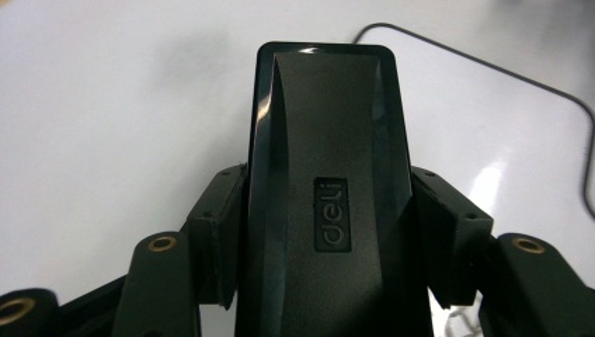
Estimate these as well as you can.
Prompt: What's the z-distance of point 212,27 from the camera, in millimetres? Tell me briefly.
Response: Relative to the camera, point 212,27 sits at a depth of 227 mm.

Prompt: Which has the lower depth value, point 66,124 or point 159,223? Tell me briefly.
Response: Between point 66,124 and point 159,223, the lens is nearest to point 159,223.

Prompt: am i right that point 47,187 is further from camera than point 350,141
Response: Yes.

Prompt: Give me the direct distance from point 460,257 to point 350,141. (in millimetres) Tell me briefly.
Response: Taking depth into account, point 460,257 and point 350,141 are 38 mm apart.

